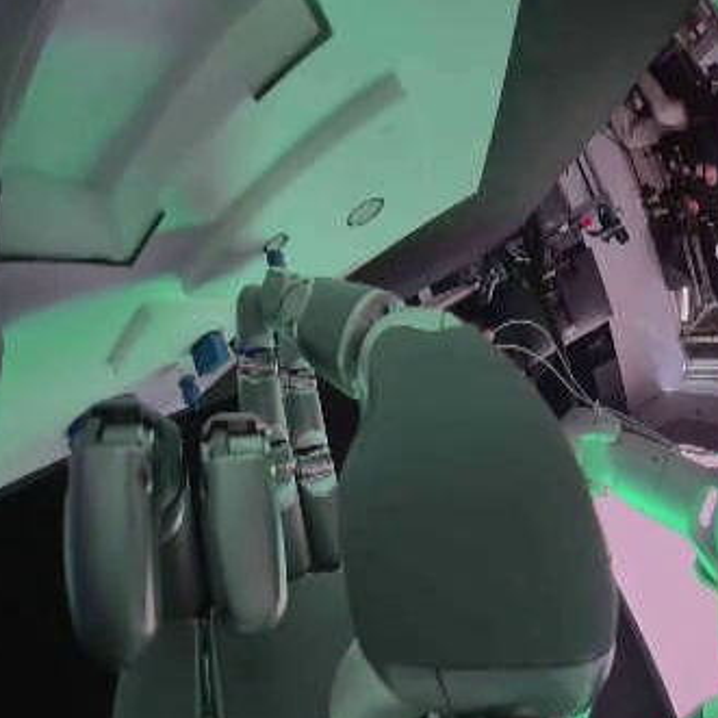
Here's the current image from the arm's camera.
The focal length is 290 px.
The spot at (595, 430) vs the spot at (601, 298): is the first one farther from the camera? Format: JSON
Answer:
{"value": false}
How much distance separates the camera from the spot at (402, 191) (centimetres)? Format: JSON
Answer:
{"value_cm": 16.0}
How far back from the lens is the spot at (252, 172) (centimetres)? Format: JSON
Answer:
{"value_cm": 8.9}
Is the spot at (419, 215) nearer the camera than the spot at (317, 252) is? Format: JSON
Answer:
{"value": false}
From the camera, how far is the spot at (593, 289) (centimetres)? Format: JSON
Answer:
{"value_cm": 110.0}
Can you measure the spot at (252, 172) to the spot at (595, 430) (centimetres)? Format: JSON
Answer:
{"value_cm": 51.8}
